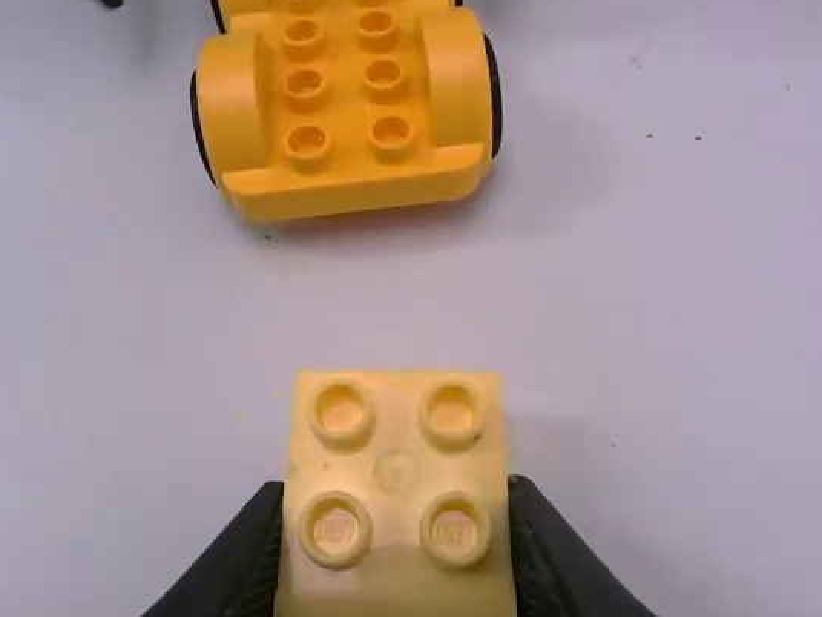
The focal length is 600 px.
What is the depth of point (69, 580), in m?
0.101
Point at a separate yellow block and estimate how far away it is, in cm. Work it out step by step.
Pixel: (396, 539)
Edges: (284, 513), (506, 513)
Size in the image = 506 − 284 = 222 px
Physical size ≈ 3.1 cm
Distance from the camera = focal length × physical size ÷ size in the image = 600 × 3.1 ÷ 222 = 8.4 cm
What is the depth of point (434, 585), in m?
0.079
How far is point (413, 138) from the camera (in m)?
0.113
